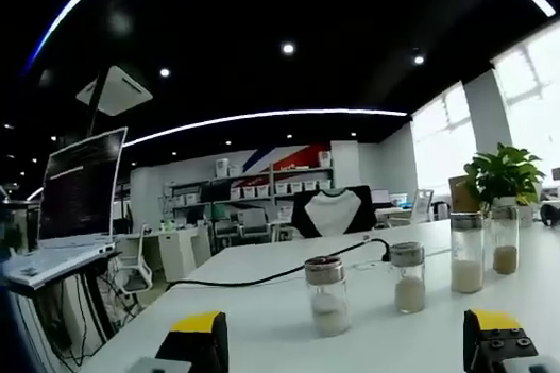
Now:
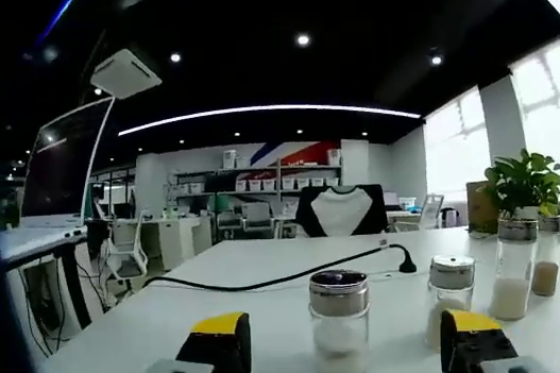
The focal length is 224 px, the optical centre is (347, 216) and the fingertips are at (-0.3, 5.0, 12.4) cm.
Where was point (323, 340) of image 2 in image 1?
[315, 305]
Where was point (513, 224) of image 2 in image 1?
[463, 216]
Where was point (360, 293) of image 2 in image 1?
[337, 268]
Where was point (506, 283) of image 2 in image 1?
[463, 264]
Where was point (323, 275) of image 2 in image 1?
[313, 259]
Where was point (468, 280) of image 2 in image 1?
[418, 259]
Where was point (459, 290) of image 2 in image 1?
[413, 267]
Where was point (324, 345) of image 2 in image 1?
[316, 309]
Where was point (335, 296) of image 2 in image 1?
[321, 271]
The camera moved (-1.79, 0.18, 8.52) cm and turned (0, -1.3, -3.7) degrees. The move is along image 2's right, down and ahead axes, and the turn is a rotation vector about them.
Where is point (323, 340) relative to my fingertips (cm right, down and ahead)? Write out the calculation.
Same point in image 1: (315, 305)
Lens distortion: too large to triangulate
Estimated depth ≈ 14.4 cm
Right of the camera ≈ -1.8 cm
Down from the camera ≈ 9.0 cm
From the fingertips = (right, down, depth) - fingertips = (-1.8, 9.0, 14.4) - (-0.3, 5.0, 12.4) = (-1.5, 4.0, 2.0) cm
Between the fingers? no
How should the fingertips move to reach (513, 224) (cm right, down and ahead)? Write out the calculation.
Same point in image 1: (463, 216)
Lens distortion: too large to triangulate
Estimated depth ≈ 19.8 cm
Right of the camera ≈ 18.4 cm
Down from the camera ≈ 0.9 cm
From the fingertips = (right, down, depth) - fingertips = (18.4, 0.9, 19.8) - (-0.3, 5.0, 12.4) = (18.7, -4.1, 7.4) cm
Between the fingers? no
